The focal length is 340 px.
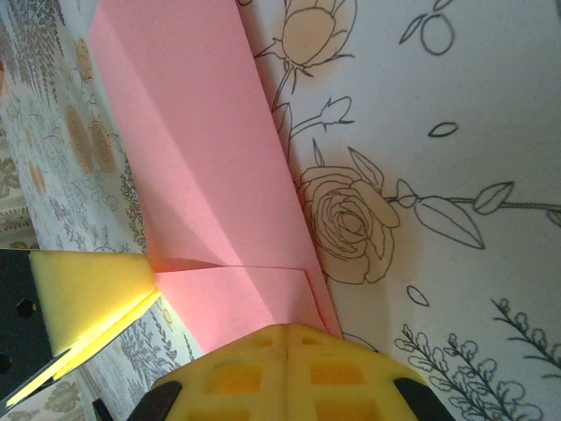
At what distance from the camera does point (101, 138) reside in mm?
169

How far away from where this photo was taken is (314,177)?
0.241 ft

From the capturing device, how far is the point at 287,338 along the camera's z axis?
0.080 metres

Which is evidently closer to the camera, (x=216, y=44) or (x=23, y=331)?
(x=216, y=44)

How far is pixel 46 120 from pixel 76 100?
0.290 feet

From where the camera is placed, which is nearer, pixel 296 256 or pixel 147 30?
pixel 296 256

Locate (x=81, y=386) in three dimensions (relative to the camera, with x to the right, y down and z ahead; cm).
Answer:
(-34.6, 30.3, 58.3)

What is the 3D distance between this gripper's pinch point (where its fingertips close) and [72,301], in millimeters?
76

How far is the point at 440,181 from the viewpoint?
0.054m

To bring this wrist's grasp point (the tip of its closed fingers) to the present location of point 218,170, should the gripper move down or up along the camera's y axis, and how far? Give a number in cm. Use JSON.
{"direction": "up", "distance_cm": 4.7}

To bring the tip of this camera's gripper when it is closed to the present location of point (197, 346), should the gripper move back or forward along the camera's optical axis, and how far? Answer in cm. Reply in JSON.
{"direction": "forward", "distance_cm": 5.4}

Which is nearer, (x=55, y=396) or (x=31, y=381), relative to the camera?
(x=31, y=381)

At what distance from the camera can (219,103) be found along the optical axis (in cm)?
8.7

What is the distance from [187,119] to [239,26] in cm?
3.4

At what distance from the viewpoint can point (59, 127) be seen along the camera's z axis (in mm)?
226

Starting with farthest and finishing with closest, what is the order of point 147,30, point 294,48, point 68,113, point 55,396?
point 55,396 → point 68,113 → point 147,30 → point 294,48

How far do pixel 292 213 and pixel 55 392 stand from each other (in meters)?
0.764

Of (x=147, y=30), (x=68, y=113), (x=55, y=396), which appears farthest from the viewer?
(x=55, y=396)

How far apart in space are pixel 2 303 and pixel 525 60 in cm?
14.5

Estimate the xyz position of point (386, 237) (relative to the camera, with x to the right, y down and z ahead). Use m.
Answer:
(0.019, 0.005, 0.064)

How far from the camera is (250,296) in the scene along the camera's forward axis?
102mm

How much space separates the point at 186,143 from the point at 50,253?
0.062m

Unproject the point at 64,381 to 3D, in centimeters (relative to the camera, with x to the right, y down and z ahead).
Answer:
(-40.7, 31.8, 63.0)

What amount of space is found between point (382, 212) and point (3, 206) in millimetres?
634

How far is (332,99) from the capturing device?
6.5cm

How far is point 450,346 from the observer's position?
0.060 m

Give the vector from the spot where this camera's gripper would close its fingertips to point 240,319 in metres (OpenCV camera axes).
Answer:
(-0.015, 0.000, 0.018)
